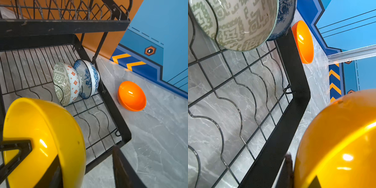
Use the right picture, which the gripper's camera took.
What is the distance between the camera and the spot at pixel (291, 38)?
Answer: Approximately 29.3 centimetres.
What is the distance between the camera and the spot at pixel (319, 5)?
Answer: Approximately 50.9 centimetres.
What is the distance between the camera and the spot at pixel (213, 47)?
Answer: Approximately 21.9 centimetres.
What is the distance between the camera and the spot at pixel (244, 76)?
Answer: Approximately 26.5 centimetres.
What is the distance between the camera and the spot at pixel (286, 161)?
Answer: Approximately 8.7 centimetres.
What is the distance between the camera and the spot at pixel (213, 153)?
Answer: Approximately 21.2 centimetres.
